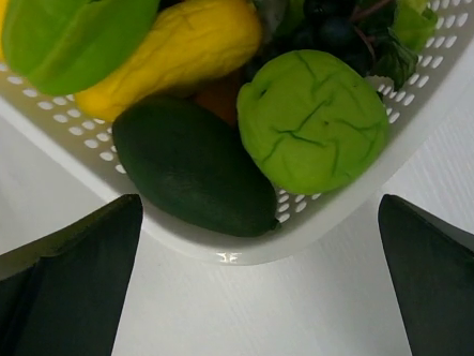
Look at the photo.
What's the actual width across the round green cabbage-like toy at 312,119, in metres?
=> approximately 0.067 metres
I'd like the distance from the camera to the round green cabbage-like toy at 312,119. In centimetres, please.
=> approximately 17.9 centimetres
